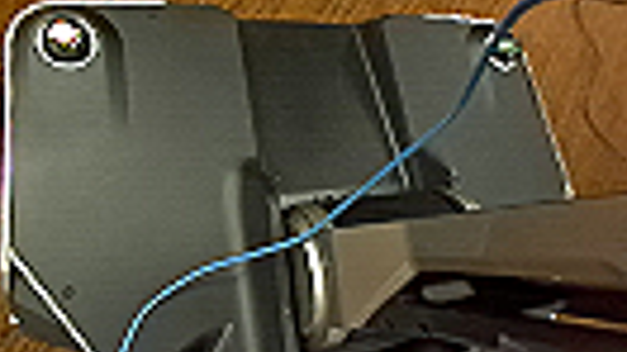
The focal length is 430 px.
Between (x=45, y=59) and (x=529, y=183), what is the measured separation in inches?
22.50

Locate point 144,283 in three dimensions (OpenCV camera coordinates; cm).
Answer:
(-14.8, 9.4, 37.3)

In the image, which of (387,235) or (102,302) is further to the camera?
(102,302)

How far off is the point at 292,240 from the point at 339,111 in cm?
23.2

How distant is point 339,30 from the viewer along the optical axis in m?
0.564

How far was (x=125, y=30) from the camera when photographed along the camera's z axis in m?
0.416

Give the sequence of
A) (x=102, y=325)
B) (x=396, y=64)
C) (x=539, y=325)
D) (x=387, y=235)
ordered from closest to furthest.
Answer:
(x=539, y=325), (x=387, y=235), (x=102, y=325), (x=396, y=64)

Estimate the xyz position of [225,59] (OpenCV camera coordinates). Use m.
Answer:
(-0.093, -0.123, 0.445)

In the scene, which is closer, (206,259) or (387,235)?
(387,235)

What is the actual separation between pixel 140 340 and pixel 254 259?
0.379 ft

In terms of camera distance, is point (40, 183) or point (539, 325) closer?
point (539, 325)

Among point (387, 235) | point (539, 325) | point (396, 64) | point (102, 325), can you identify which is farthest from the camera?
point (396, 64)

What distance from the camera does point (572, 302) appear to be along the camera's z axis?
0.707 ft

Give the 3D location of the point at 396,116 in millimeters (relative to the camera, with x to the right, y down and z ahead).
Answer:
(101, -73, 531)

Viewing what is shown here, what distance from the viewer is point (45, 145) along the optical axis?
37.2 centimetres

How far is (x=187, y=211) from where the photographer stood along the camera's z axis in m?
0.397

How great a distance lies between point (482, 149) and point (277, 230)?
30.6 centimetres

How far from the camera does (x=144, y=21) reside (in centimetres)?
42.6

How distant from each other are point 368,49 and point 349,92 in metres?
0.070

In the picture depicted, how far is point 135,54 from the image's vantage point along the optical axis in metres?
0.415

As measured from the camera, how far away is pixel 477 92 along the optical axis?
0.573 m

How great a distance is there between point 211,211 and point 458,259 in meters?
0.242

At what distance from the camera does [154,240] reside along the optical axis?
38.3 centimetres
